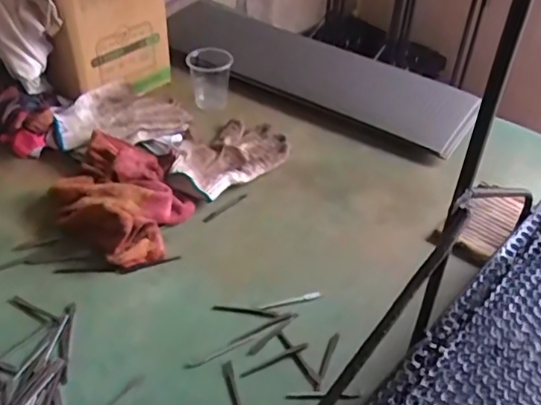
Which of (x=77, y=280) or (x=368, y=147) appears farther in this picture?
(x=368, y=147)

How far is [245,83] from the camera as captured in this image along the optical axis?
0.899m

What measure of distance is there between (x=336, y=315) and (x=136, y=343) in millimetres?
200

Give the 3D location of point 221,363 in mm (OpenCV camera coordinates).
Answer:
(-46, 150, 533)

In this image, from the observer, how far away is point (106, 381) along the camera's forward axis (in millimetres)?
522

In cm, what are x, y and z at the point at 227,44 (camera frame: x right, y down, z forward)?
(-8.4, -30.8, 111.9)

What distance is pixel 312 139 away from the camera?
2.711 feet

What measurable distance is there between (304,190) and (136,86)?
0.341 metres

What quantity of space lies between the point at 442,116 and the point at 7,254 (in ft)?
2.394

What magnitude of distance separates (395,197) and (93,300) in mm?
383

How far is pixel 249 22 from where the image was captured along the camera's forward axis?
104.4cm

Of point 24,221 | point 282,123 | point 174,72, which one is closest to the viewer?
point 24,221

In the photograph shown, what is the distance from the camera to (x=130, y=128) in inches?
31.60

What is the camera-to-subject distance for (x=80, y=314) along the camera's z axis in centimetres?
57.3

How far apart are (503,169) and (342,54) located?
33.6 centimetres

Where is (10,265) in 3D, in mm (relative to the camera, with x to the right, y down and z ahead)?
(-283, 68, 624)

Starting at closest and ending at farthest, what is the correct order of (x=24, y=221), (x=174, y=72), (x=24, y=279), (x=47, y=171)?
1. (x=24, y=279)
2. (x=24, y=221)
3. (x=47, y=171)
4. (x=174, y=72)

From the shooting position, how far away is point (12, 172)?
753 millimetres

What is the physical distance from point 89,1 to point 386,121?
0.563 m

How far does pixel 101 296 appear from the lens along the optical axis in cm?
58.9

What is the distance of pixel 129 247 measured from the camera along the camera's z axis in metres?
0.637

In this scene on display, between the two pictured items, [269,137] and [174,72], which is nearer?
[269,137]

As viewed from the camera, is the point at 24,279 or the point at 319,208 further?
the point at 319,208
